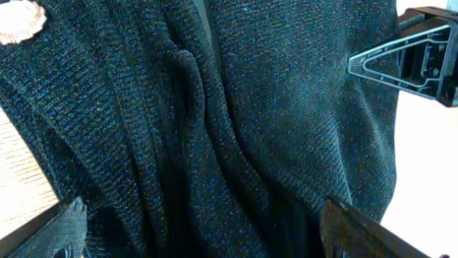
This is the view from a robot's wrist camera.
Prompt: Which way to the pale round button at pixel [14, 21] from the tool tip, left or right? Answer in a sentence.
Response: To line up with the pale round button at pixel [14, 21], the gripper must shift left.

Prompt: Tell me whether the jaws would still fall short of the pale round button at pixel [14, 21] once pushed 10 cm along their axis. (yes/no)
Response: no

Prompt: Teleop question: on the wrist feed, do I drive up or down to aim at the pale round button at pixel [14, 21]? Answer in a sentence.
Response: Going by the hand-eye camera, the hand must shift toward the pale round button at pixel [14, 21] up.

